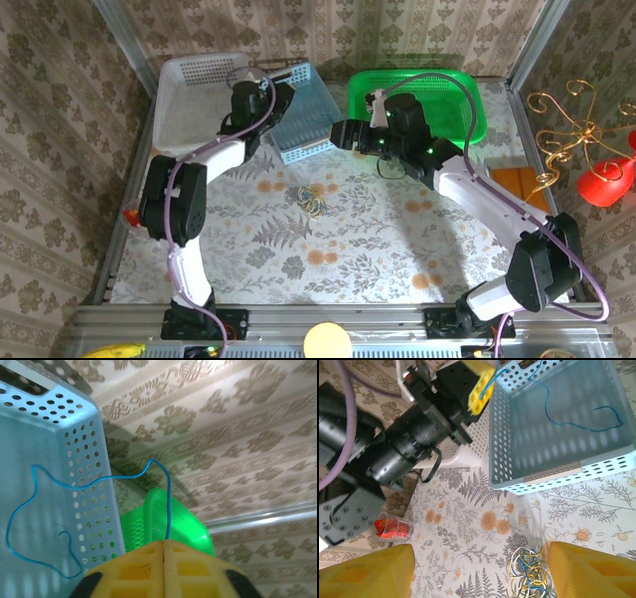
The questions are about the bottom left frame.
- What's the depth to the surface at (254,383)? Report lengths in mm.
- Approximately 278 mm.
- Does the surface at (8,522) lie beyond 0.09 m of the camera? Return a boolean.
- true
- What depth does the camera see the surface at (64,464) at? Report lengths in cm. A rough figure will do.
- 27 cm.
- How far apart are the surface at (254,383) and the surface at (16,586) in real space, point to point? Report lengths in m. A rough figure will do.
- Just about 0.39 m.
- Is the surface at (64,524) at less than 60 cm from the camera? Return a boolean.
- true
